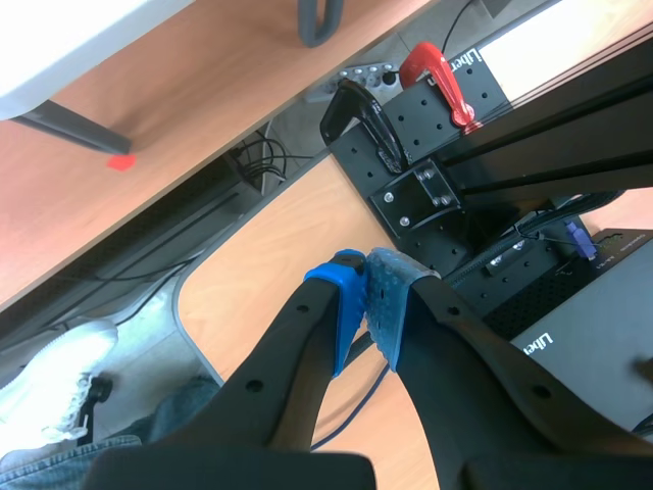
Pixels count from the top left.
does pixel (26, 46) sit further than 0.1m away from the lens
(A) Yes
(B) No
(A) Yes
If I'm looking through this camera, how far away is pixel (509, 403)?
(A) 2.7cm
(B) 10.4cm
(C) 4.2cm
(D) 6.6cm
(D) 6.6cm
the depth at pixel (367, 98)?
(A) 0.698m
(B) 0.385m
(B) 0.385m
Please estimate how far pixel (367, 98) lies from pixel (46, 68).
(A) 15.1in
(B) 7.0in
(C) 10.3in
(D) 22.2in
(C) 10.3in
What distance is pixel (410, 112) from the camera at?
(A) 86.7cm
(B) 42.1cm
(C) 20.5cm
(B) 42.1cm
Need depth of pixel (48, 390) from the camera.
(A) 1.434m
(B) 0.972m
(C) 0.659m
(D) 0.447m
(C) 0.659m
